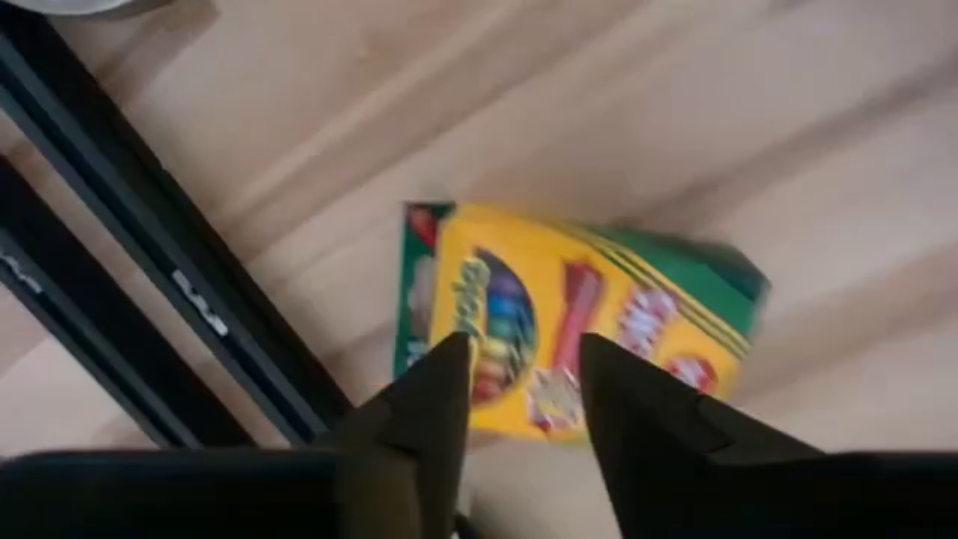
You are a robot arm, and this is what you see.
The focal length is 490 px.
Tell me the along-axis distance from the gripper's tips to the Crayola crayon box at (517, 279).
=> Close to 37 millimetres.
